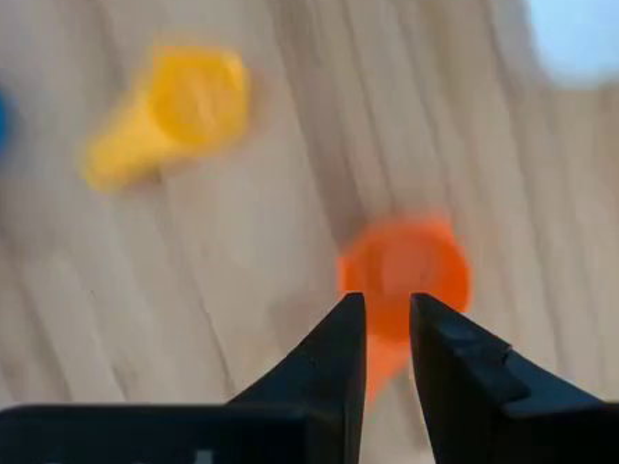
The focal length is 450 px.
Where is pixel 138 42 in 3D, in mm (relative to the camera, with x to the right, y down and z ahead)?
(-122, -137, 336)

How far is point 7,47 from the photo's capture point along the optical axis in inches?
13.77

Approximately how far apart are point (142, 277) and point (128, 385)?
0.095 metres

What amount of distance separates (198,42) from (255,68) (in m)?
0.045

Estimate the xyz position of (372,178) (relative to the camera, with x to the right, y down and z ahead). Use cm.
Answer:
(4.7, -3.9, 33.1)

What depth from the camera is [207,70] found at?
0.309 meters

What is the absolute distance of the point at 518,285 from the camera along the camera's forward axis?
33.0 cm

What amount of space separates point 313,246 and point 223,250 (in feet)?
0.229

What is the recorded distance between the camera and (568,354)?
0.334 m

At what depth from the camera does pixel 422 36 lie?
31.0cm

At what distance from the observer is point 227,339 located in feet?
1.203

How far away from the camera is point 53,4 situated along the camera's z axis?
1.116 ft

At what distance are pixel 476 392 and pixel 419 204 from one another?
0.275 meters

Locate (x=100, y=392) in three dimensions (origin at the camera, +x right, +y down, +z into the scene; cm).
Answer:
(-17.2, 13.3, 38.9)

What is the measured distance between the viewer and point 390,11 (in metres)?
0.310

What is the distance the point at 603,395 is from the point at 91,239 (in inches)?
16.58

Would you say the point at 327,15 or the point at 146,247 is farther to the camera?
the point at 146,247

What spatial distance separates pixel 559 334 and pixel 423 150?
0.177 m

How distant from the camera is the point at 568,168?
0.311m

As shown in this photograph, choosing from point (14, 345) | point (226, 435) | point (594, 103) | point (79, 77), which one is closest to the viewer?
point (226, 435)

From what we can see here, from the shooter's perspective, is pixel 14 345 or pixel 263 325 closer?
pixel 263 325

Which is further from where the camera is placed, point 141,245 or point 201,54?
point 141,245

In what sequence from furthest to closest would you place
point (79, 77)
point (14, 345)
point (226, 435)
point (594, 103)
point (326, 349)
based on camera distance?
point (14, 345), point (79, 77), point (594, 103), point (326, 349), point (226, 435)
